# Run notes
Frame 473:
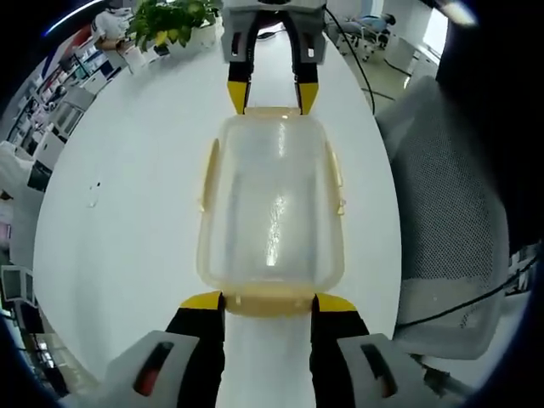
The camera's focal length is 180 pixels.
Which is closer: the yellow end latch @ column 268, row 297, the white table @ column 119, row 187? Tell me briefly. Closer: the yellow end latch
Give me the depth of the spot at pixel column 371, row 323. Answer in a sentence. It's 0.18 metres away.
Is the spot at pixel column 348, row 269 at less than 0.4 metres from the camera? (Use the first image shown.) yep
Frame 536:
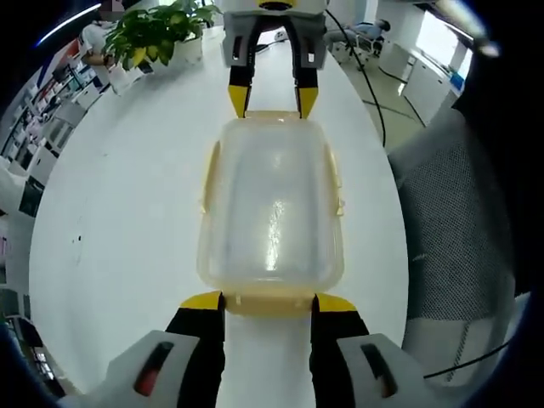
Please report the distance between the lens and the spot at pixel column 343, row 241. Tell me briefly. 0.21 metres from the camera.
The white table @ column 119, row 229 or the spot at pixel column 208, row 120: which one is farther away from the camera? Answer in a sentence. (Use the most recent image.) The farther one is the spot at pixel column 208, row 120.
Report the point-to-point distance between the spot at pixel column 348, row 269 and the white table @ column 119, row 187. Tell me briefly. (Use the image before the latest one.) Looks like 0.42 metres.
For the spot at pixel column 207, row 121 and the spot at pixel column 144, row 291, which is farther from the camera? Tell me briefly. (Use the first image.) The spot at pixel column 207, row 121, I'd say.
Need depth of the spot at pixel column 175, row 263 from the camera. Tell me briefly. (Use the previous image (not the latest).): 0.22 metres from the camera.
